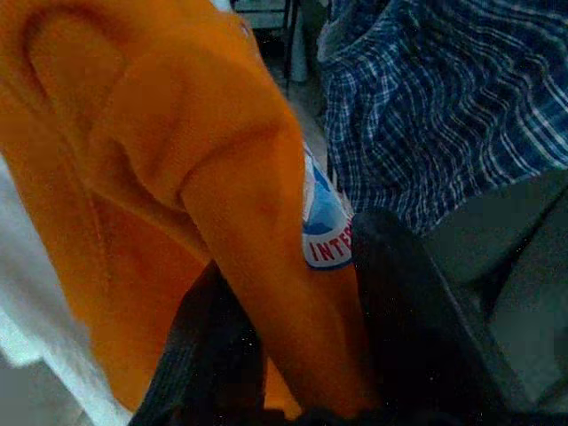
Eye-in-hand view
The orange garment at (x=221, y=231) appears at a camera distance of 6.5 cm.
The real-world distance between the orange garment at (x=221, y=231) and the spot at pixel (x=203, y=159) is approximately 1.3 cm.
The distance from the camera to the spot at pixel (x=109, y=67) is 6.8 cm.
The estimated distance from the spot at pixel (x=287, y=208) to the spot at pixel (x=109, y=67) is 4.3 cm.
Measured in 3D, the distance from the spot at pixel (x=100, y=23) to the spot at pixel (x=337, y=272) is 6.8 cm.
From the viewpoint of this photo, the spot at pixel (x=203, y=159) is 6.5 cm away.
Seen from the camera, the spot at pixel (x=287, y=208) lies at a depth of 7.1 cm.
